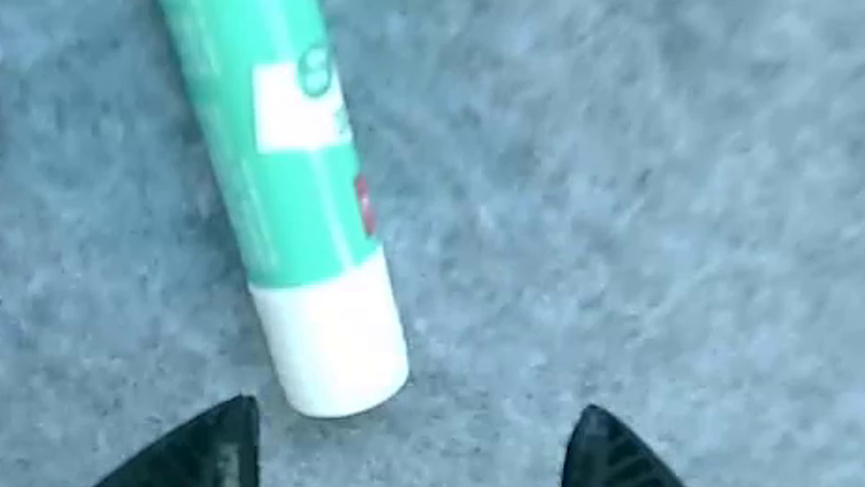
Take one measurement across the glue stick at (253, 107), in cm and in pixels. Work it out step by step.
Real span ≈ 2.0 cm
Edges: (200, 124), (340, 81)
Span in pixels = √((340 - 200)² + (124 - 81)²) = 146 px
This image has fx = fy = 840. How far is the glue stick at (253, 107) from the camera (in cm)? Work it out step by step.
Distance = focal length × real span / span in pixels = 840 × 2.0 / 146 = 11.5 cm
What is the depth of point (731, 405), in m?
0.142
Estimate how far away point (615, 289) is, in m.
0.134
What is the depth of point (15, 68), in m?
0.120
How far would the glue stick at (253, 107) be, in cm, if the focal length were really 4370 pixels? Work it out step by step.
Distance = focal length × real span / span in pixels = 4370 × 2.0 / 146 = 59.9 cm
